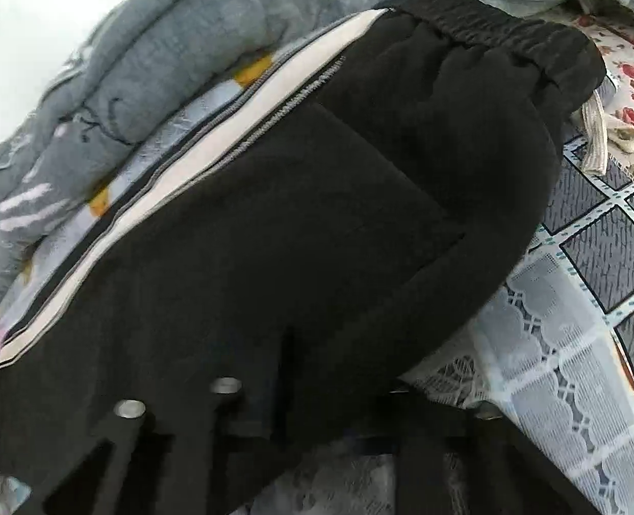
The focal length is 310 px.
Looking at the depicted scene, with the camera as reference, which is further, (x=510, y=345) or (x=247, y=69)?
(x=247, y=69)

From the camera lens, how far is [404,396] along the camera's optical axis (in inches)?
3.05

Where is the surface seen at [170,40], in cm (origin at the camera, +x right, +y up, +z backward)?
(-13.4, 19.9, -21.5)

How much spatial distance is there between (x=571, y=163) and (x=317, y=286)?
11.9 centimetres

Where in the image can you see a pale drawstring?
(601, 133)

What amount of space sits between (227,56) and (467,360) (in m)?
0.305

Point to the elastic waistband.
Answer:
[497, 26]

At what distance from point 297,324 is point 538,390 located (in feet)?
0.269

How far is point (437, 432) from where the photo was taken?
0.207ft

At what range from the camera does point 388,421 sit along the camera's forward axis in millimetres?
73

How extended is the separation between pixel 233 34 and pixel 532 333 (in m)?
0.306

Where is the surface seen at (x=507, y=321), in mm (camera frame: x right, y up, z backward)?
(63, -22, -89)

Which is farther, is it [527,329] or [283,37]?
[283,37]

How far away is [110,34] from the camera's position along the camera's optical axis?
0.199m

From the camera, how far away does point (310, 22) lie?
23.2cm

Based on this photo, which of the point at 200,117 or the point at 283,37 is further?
the point at 200,117

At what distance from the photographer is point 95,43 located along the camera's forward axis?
0.698 ft

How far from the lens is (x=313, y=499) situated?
0.085 metres

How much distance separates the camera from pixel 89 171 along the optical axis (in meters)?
0.285
